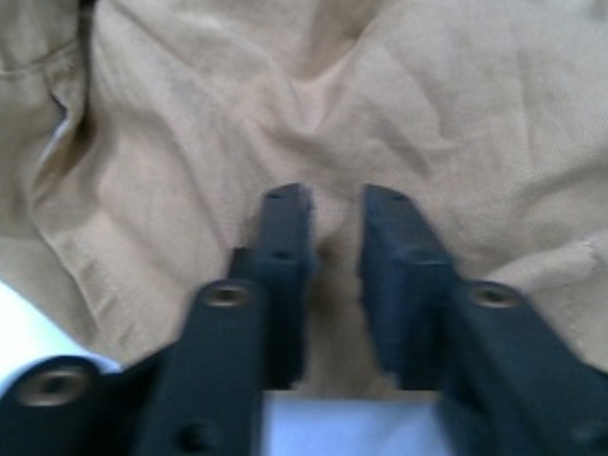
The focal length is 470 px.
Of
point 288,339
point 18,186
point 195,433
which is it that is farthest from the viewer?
point 18,186

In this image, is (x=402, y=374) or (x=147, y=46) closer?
(x=402, y=374)

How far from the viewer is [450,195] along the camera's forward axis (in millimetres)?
124

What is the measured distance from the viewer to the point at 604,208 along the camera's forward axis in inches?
4.79

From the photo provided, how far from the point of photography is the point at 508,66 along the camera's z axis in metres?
0.129

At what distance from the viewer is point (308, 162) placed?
5.35 inches

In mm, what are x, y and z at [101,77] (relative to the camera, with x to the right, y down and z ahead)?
(-66, -49, 152)

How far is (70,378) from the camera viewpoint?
61 mm

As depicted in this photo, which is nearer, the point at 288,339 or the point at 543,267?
the point at 288,339

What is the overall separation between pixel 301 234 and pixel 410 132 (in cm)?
5.8

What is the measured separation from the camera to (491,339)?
6.4 centimetres

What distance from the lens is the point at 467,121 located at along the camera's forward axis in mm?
129

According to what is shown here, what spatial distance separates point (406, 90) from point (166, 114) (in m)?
0.071

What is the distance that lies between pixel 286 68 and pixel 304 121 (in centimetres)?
2.5

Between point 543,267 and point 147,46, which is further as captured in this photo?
point 147,46

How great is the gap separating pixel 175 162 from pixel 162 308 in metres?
0.045

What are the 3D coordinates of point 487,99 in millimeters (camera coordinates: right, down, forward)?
(50, -35, 129)

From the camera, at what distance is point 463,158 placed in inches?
4.98

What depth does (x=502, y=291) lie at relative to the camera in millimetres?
76

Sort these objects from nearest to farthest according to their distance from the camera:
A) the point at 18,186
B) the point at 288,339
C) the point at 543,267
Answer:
the point at 288,339 → the point at 543,267 → the point at 18,186

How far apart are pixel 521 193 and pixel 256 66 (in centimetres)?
8.6

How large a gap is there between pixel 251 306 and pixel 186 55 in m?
0.107

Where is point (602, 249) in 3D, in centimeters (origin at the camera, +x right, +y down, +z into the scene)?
(7.2, 0.5, 11.4)
